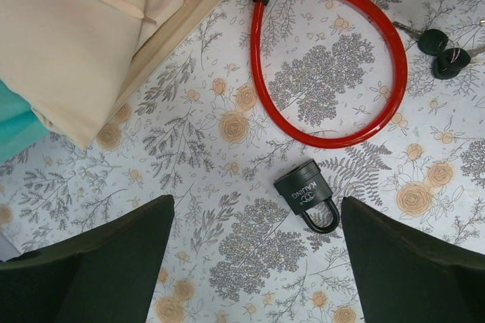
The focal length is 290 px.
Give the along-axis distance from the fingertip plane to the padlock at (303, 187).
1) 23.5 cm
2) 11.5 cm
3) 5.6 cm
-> 2
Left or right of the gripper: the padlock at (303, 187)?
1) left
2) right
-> 2
